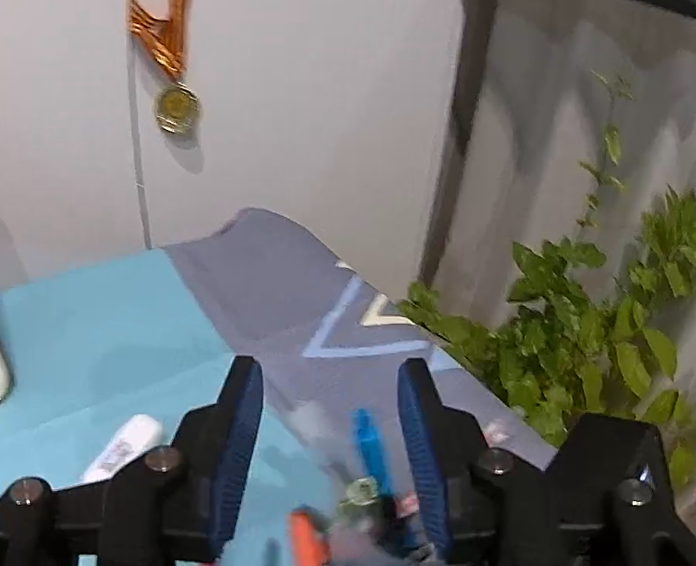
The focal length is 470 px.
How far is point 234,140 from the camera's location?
2.058 feet

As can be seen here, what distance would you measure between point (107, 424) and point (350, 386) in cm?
18.6

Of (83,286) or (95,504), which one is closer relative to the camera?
(95,504)

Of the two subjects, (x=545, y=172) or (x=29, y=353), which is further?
(x=545, y=172)

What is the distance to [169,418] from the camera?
0.310 m

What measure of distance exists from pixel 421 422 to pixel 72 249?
643mm

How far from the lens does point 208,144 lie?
611 millimetres

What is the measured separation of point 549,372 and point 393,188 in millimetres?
434

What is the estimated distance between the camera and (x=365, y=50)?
2.117 ft

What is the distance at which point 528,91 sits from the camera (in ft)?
2.405

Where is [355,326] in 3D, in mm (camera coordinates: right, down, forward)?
(6, 38, 412)

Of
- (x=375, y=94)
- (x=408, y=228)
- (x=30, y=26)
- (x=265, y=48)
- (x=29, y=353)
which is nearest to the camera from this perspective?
(x=29, y=353)

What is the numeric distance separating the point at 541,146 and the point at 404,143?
0.807ft

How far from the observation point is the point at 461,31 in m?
0.709

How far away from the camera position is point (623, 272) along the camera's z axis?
0.638 m

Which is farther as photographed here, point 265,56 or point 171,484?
point 265,56

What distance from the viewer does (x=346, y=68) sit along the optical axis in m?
0.648

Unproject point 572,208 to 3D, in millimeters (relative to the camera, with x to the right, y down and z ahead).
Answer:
(376, -120, 711)

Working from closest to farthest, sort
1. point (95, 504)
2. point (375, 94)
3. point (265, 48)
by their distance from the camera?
point (95, 504) → point (265, 48) → point (375, 94)

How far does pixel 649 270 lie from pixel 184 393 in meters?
0.585

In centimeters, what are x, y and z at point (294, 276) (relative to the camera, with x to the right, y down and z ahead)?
(-5.4, -0.7, 46.6)

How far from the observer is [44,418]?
11.23 inches

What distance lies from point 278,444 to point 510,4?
78.3 centimetres
